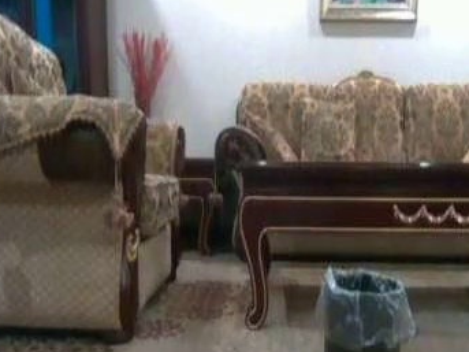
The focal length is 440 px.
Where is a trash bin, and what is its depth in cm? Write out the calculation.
Position in the image: (364, 314)
Edge pixels: (324, 343), (401, 343)
Apparent size = 401 - 324 = 77 px
Actual size ≈ 20.3 cm
Distance from the camera = focal length * actual size / apparent size = 440 * 20.3 / 77 = 116.0 cm
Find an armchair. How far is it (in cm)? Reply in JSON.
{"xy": [36, 221], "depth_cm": 159.9}
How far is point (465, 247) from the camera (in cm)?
286.0
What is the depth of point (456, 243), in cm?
286.2
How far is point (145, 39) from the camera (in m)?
3.68
